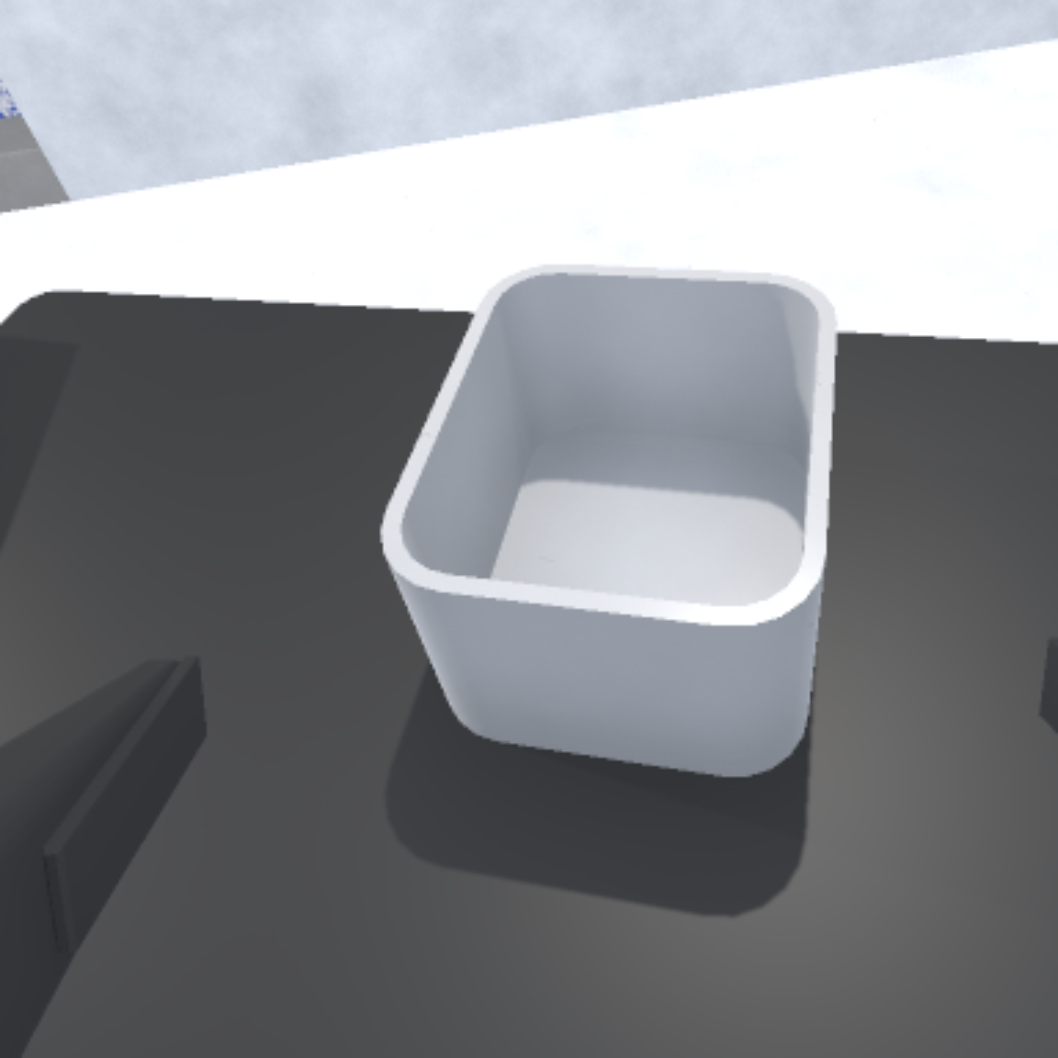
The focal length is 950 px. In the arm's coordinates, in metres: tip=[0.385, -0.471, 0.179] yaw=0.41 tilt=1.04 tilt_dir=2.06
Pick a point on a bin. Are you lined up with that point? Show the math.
Bin: pixel (626, 494)
Going straight down, the gripper lands at: (677, 977)
Gap right in the image ≈ -0.002 m
Gap up in the image ≈ 0.131 m
Image right, in the arm's axes = (cos(yaw), sin(yaw)) = (cos(0.41), sin(0.41)) = (0.917, 0.399)
Image up, in the arm's axes = (-sin(yaw), cos(yaw)) = (-0.399, 0.917)
Move = gap right × image right + gap up × image up = -0.002 × (0.917, 0.399) + 0.131 × (-0.399, 0.917) = (-0.054, 0.119) m
New position = tip + move = (0.385, -0.471) + (-0.054, 0.119) = (0.331, -0.352) m
Length of the move = √((-0.054)² + 0.119²) = 0.131 m
Lined up (within 0.02 m)? 0.131 ≥ 0.02, so no
